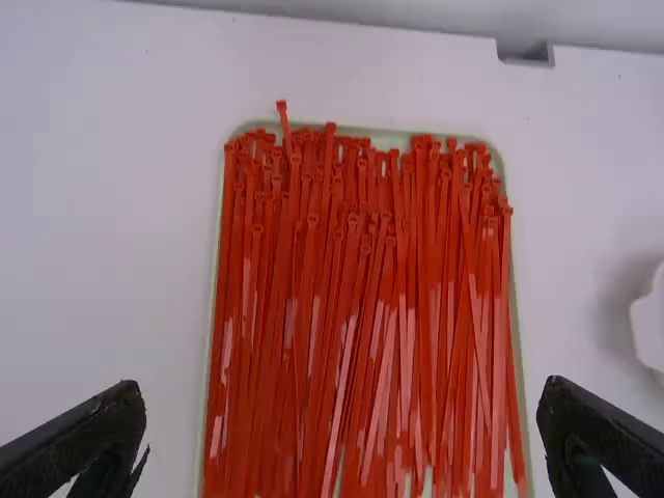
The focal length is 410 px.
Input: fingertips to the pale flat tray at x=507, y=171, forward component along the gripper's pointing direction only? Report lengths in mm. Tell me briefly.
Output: Approximately 327 mm.
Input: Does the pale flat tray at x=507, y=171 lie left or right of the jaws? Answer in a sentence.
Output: For the pale flat tray at x=507, y=171, it's right.
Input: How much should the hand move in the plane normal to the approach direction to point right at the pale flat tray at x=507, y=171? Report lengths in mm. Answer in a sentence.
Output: Shift 166 mm right and 32 mm down.
